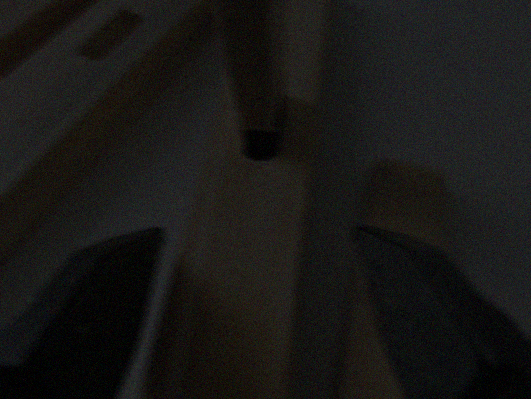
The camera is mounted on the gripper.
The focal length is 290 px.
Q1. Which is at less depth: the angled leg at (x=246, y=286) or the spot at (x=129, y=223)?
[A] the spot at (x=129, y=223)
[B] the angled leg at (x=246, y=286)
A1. B

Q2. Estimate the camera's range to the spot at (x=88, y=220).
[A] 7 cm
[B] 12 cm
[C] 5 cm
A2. B

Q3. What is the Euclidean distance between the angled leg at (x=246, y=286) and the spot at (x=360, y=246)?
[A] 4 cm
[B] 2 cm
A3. A

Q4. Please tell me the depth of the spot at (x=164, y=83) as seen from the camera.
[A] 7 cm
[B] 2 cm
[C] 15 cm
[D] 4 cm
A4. C

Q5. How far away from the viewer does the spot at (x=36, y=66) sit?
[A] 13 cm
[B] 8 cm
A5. A

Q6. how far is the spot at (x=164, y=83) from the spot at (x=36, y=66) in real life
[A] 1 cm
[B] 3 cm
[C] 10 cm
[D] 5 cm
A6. D

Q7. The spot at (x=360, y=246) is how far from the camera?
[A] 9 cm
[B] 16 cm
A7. A

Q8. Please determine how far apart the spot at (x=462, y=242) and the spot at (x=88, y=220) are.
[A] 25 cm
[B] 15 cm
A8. B

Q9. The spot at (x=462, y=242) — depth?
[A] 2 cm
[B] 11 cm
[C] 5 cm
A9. B

